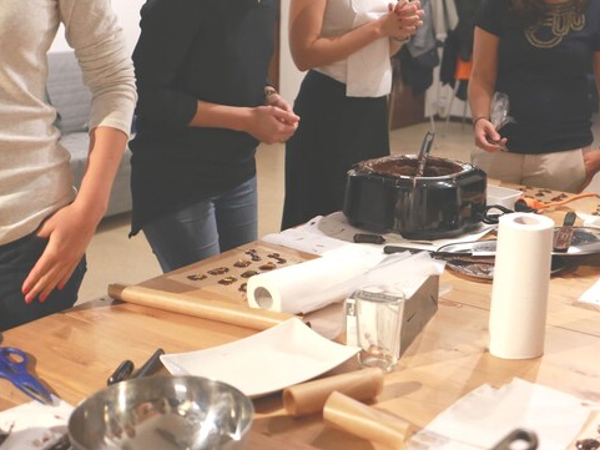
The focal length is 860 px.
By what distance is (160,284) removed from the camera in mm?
1693

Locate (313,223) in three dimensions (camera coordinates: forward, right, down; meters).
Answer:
(2.14, 0.04, 0.00)

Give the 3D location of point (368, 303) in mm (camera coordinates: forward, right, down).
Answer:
(1372, 110, 126)

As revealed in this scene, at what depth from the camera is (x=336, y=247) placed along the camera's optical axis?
6.37 ft

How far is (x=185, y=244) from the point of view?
6.78 feet

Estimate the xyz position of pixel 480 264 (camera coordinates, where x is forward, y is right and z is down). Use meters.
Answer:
(1.81, 0.39, 0.09)

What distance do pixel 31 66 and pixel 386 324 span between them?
0.76 m

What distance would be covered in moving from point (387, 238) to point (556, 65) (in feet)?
3.34

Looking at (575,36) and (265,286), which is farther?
(575,36)

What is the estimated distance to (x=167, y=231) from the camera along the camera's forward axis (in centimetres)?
207

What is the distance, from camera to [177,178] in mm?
2082

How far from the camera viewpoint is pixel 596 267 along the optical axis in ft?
6.10

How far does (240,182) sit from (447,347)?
0.92 m

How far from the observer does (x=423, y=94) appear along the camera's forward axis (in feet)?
28.9

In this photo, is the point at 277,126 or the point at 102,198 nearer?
the point at 102,198

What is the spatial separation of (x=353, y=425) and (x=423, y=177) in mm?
975

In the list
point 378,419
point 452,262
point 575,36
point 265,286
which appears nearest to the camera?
point 378,419

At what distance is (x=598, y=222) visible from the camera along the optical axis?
210cm

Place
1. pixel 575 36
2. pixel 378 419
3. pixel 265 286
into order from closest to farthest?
1. pixel 378 419
2. pixel 265 286
3. pixel 575 36

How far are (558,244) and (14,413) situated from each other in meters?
1.16

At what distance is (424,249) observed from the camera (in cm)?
191

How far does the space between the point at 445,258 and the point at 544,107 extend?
1.01m

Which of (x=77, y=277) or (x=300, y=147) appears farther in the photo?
(x=300, y=147)
